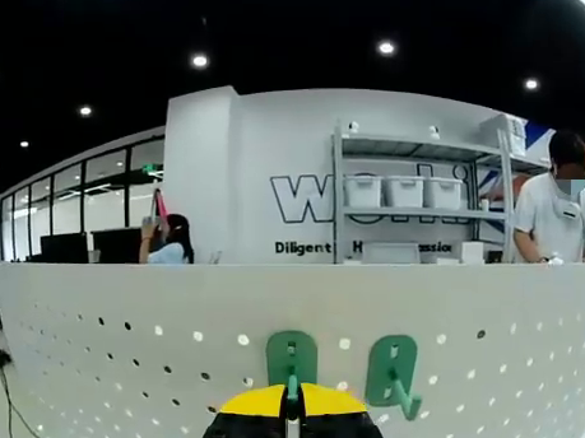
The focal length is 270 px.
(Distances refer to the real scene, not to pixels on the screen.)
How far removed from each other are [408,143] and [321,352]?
2.198 m

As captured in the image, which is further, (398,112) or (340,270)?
(398,112)

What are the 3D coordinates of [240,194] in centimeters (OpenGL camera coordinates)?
(-51.0, 25.1, -261.8)

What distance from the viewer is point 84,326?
0.138 m

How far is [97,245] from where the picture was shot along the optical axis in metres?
3.062

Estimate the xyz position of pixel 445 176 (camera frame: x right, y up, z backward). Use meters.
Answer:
(1.549, 0.488, -2.425)

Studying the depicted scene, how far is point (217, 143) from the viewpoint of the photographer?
94.65 inches

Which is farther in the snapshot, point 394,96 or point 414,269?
point 394,96

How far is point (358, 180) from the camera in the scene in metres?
1.970

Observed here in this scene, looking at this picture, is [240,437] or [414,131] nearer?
[240,437]

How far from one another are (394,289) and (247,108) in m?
2.864

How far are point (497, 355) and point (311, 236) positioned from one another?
95.46 inches

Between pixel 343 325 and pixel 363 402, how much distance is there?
0.164 ft

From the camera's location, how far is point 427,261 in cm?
233.0

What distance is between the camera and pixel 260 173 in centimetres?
260.3

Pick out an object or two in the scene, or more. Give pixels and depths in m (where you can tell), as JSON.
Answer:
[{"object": "green hook", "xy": [291, 359], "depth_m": 0.119}, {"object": "person", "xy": [556, 219]}, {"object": "pegboard", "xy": [111, 353], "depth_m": 0.135}]

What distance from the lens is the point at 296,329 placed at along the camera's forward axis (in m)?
0.121

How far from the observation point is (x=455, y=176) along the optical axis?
7.916 ft
